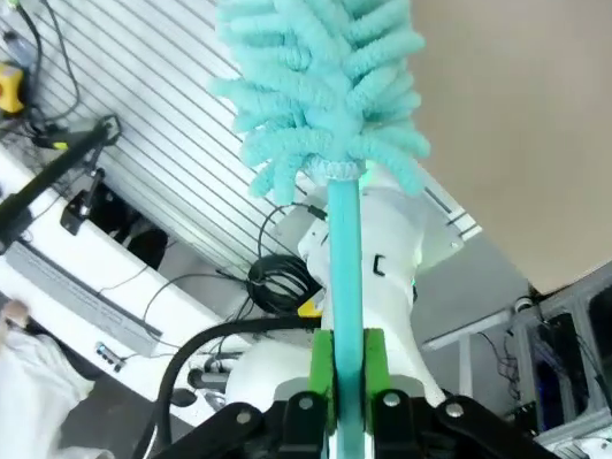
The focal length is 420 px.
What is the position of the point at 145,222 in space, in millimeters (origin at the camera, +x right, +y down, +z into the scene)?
(-325, -14, 799)

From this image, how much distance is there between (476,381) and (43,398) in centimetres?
205.2

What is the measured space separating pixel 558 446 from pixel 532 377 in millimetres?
380

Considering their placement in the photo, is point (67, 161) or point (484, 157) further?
point (67, 161)

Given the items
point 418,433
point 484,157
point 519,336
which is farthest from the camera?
point 519,336

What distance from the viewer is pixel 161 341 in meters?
0.859

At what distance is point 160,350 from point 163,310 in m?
0.160

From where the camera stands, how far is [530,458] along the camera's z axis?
2.95 inches

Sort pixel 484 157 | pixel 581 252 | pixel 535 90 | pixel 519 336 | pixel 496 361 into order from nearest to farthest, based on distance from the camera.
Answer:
pixel 535 90 < pixel 484 157 < pixel 581 252 < pixel 519 336 < pixel 496 361

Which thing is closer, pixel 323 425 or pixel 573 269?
pixel 323 425

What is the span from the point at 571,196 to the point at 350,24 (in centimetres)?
41.3

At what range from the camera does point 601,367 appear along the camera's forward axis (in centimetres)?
108.2

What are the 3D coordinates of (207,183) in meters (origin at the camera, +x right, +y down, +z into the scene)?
(-0.169, -0.079, 0.696)

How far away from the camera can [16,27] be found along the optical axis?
1.839ft

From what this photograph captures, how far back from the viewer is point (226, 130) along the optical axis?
624 mm

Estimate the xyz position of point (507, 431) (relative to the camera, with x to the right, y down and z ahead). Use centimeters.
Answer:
(4.9, 5.0, 8.5)

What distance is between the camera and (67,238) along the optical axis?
0.726m

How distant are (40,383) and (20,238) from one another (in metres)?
0.599

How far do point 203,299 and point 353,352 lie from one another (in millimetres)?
747

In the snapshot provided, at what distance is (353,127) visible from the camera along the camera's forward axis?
11.1 centimetres

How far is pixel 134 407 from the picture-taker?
6.231 ft

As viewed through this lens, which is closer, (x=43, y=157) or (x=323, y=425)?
(x=323, y=425)

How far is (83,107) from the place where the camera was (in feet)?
2.147
